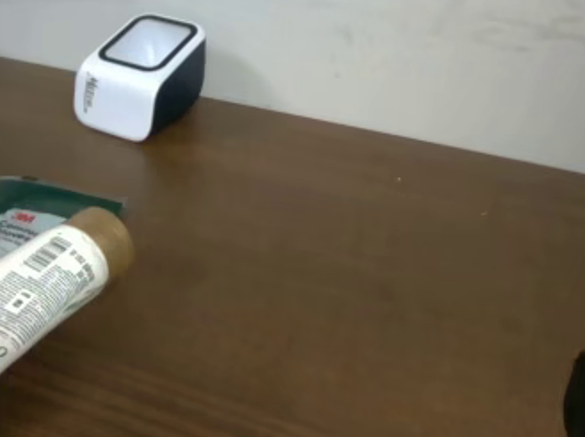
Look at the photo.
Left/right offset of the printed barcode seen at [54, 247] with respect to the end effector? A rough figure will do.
Left 12 centimetres.
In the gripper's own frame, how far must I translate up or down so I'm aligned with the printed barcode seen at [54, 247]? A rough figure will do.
Down 10 centimetres.
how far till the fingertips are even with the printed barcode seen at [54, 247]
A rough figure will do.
About 20 centimetres.
